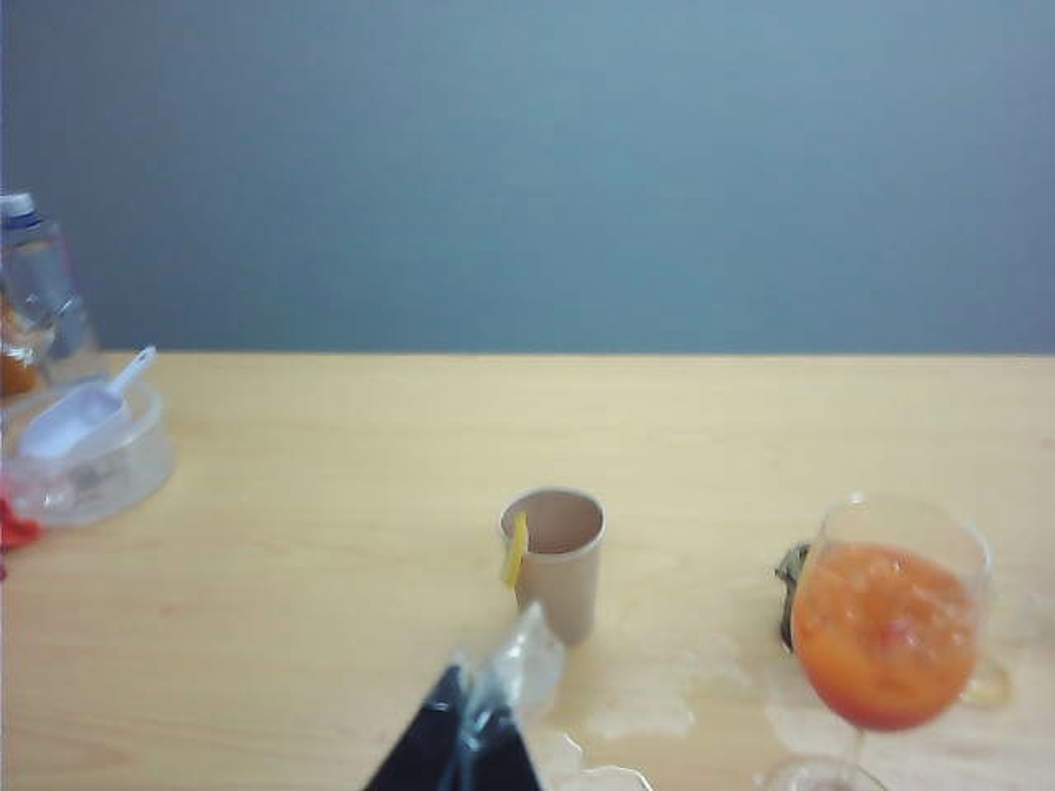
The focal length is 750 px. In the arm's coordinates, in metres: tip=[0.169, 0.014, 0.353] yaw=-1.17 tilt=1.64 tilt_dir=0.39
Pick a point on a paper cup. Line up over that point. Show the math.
Paper cup: pixel (556, 562)
Going straight down, the gripper lands: below the image
Offset right in the image ≈ -0.001 m
Offset up in the image ≈ 0.314 m
Image right, in the arm's axes = (cos(yaw), sin(yaw)) = (cos(-1.17), sin(-1.17)) = (0.390, -0.921)
Image up, in the arm's axes = (-sin(yaw), cos(yaw)) = (0.921, 0.390)
Move = offset right × image right + offset up × image up = -0.001 × (0.390, -0.921) + 0.314 × (0.921, 0.390) = (0.289, 0.123) m
New position = tip + move = (0.169, 0.014) + (0.289, 0.123) = (0.458, 0.137) m
Length of the move = √(0.289² + 0.123²) = 0.314 m
Lined up before the move (within 0.02 m)? 0.314 ≥ 0.02, so no
